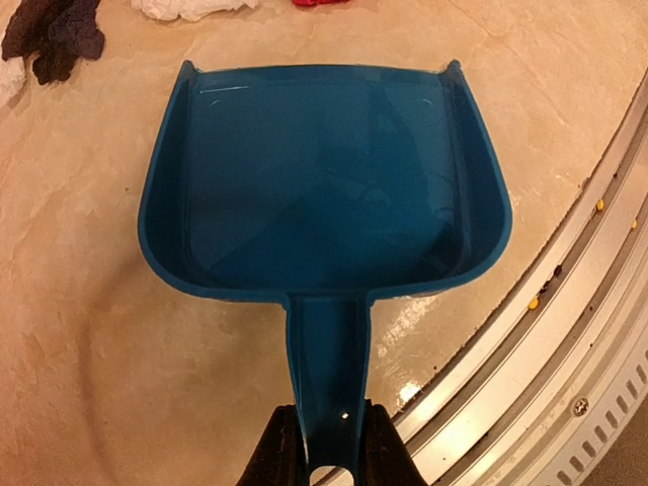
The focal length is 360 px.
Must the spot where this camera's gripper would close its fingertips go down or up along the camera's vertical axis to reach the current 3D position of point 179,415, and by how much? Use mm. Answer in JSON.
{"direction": "down", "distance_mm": 26}

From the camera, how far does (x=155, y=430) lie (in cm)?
13.7

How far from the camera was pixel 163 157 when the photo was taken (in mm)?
110

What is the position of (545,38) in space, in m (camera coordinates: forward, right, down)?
(0.157, 0.129, -0.119)

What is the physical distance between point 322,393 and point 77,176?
5.98 inches

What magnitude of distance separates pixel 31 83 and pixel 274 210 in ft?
0.585

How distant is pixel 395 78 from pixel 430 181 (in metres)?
0.051

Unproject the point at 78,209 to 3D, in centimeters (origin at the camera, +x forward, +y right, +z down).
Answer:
(14.3, -11.8, -1.6)

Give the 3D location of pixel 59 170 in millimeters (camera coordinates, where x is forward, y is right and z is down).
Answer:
(144, -134, -37)

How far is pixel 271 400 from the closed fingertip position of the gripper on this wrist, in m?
0.054

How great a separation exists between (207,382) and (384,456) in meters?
0.097

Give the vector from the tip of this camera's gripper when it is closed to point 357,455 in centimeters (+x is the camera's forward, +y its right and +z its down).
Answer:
(-1.6, 0.7, 0.2)

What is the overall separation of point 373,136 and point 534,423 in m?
0.155

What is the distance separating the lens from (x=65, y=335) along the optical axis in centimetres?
13.8

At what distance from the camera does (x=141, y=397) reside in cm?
13.8

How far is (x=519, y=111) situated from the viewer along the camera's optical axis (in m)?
0.153

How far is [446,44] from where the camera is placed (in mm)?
154

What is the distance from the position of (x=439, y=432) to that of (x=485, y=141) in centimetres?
12.4

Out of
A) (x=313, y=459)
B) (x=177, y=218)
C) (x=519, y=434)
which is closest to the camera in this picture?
(x=313, y=459)

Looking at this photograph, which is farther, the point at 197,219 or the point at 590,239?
the point at 590,239

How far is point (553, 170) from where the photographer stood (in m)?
0.151

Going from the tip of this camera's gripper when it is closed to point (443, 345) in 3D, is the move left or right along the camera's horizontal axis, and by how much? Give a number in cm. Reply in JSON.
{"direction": "right", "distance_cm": 5.0}

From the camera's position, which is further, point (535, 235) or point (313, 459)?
point (535, 235)

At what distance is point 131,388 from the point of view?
13.8cm

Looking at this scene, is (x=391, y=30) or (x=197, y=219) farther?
(x=391, y=30)

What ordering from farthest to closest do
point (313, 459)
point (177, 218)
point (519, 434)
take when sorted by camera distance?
point (519, 434)
point (177, 218)
point (313, 459)

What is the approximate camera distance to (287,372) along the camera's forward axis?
141 mm
